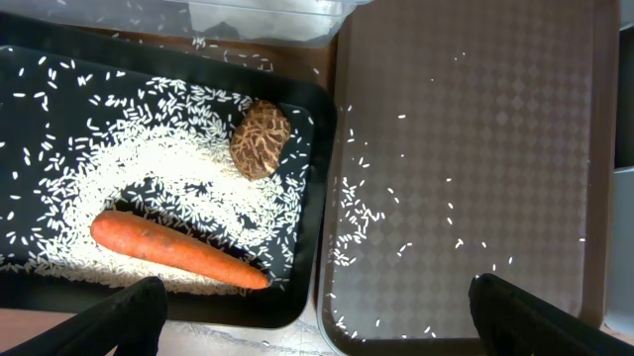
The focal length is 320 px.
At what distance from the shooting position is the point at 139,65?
248 millimetres

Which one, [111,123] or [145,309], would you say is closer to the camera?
[145,309]

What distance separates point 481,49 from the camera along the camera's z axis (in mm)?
317

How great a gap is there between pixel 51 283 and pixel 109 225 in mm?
69

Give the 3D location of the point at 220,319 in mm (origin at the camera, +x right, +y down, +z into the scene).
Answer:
(-73, 104, 236)

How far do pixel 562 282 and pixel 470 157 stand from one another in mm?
165

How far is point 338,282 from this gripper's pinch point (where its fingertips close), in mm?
198

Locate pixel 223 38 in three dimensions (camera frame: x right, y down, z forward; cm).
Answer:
(-8.1, -11.9, 27.0)

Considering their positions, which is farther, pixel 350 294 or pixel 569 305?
pixel 569 305

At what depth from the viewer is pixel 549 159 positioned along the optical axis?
32.8cm

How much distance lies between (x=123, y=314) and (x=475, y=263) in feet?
1.021

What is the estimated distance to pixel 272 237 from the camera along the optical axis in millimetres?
274

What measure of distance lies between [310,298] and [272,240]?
0.201 feet

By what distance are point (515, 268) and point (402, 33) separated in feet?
0.840

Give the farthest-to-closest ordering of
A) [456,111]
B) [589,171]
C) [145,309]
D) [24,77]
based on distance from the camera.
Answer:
[589,171]
[456,111]
[24,77]
[145,309]

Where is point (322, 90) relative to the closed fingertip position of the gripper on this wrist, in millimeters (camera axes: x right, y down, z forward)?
(3, -102, 152)

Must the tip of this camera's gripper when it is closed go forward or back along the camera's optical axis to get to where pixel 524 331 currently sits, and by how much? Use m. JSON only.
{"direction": "back", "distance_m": 0.023}

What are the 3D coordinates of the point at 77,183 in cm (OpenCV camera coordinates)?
(-18.7, 0.4, 24.6)

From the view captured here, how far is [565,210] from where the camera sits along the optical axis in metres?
0.330

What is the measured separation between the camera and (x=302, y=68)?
28.4cm

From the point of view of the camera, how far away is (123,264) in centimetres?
25.0

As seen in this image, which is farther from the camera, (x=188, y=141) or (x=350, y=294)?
(x=350, y=294)

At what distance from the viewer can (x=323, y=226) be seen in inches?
11.02

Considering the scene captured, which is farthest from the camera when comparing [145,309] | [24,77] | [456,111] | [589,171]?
[589,171]

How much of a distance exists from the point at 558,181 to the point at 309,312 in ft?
0.934

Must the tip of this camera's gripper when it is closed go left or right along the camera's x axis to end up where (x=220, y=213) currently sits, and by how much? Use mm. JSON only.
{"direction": "left", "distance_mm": 81}

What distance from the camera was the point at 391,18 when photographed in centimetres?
30.0
